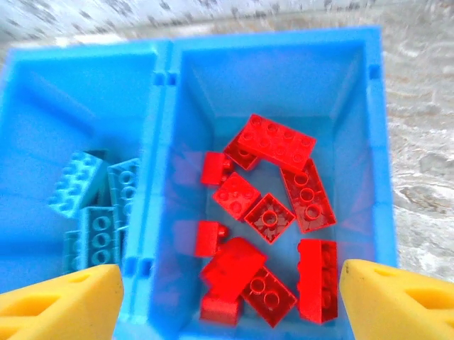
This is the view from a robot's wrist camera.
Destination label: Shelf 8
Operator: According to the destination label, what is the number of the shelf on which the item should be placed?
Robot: The item should be placed on shelf 8.
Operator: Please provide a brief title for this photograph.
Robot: Toy Bricks Sorted by Colour
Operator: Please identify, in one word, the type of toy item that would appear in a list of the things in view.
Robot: Bricks
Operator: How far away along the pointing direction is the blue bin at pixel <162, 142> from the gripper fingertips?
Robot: 0.114 m
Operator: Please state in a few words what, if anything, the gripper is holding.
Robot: Nothing; its fingers are apart.
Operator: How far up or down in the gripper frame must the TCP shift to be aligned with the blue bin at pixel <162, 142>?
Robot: up 0.007 m
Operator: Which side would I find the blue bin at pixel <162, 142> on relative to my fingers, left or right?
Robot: left
